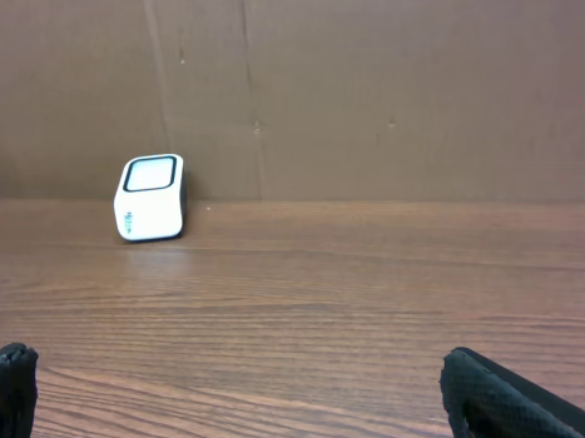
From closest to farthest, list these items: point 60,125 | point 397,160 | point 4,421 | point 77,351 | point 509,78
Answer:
point 4,421 < point 77,351 < point 509,78 < point 397,160 < point 60,125

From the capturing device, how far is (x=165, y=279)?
0.459 meters

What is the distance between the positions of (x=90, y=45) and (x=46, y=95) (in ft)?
0.426

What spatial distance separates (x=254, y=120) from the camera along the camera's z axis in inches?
23.62

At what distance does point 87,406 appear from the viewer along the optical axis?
30.4cm

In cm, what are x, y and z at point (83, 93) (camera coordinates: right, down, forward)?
(-34.0, -20.5, 62.5)

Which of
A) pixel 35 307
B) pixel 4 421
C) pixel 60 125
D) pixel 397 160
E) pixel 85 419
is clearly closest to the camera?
pixel 4 421

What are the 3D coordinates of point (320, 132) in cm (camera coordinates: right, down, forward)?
(3.8, -12.5, 59.2)

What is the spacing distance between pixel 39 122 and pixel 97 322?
1.496ft

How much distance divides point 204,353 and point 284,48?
40.7cm

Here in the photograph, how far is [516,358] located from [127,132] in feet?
1.960

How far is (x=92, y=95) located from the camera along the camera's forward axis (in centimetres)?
62.4

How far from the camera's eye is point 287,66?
0.559m

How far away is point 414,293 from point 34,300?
1.351ft

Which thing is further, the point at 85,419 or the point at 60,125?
the point at 60,125

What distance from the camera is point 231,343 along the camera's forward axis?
363mm

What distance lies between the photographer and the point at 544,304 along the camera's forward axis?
39.6cm

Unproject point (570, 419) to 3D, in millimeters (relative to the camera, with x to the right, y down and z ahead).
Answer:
(42, 31, 67)

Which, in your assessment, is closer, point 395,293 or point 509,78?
point 395,293

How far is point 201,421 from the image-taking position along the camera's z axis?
29.2 cm

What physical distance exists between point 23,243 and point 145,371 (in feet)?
1.201

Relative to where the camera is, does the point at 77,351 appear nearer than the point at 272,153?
Yes

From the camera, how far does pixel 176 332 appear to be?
37.7cm
